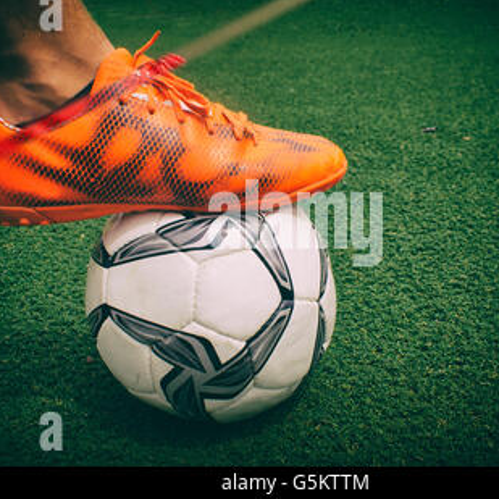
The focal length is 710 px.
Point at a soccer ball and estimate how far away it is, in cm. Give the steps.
Location: (212, 307)
Edge pixels: (86, 304), (335, 310)
Apparent span = sqrt((335 - 86)**2 + (310 - 304)**2) = 249 px
Physical span ~ 20.1 cm
Distance from the camera = focal length * physical span / apparent span = 710 * 20.1 / 249 = 57.3 cm
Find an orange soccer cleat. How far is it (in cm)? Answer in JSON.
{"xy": [131, 150], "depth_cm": 57.5}
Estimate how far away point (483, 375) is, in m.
0.662
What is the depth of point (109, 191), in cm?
58.6
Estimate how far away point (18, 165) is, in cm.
57.2
